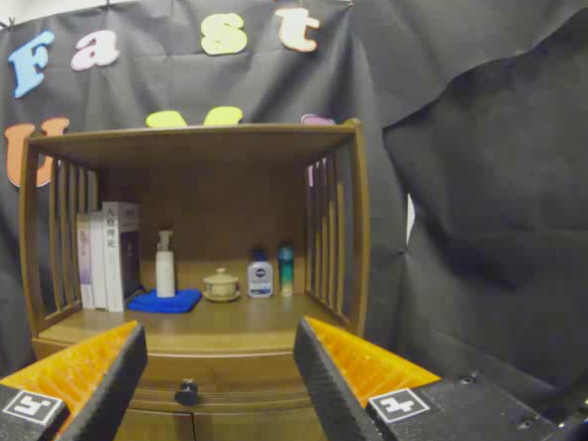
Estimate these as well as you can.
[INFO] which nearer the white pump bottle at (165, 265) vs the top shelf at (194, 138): the top shelf
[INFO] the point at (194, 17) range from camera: 106 cm
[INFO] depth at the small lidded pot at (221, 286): 70 cm
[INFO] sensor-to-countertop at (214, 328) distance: 55 cm
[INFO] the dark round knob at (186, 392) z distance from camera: 37 cm
